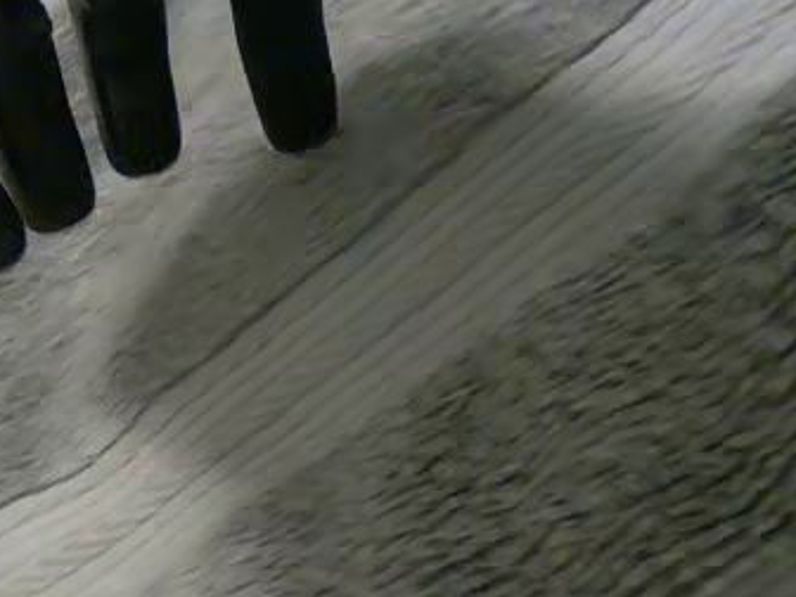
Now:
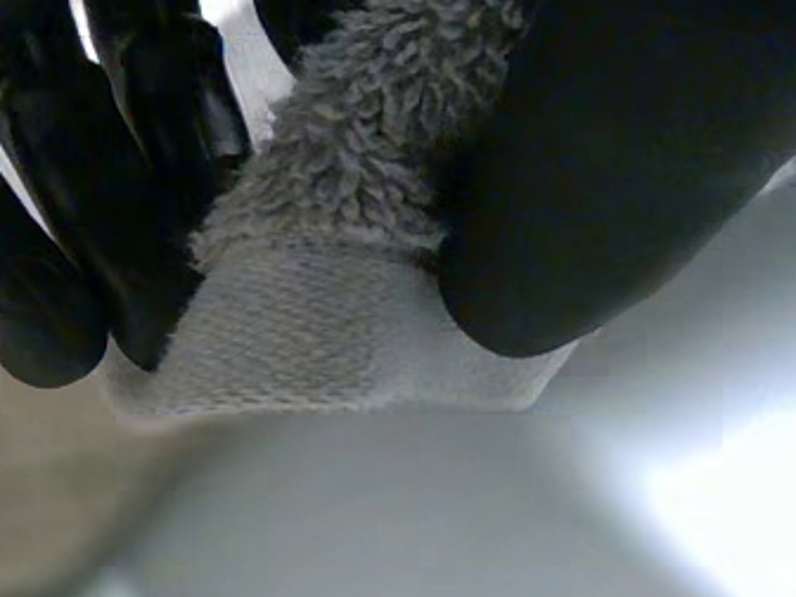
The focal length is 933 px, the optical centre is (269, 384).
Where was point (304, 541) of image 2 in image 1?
out of view
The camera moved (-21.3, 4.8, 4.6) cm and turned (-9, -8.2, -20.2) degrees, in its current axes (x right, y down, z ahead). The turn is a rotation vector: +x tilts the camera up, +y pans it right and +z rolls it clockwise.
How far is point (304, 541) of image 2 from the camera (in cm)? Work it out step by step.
In image 1: out of view, so can't triangulate
Depth ≈ 19.2 cm
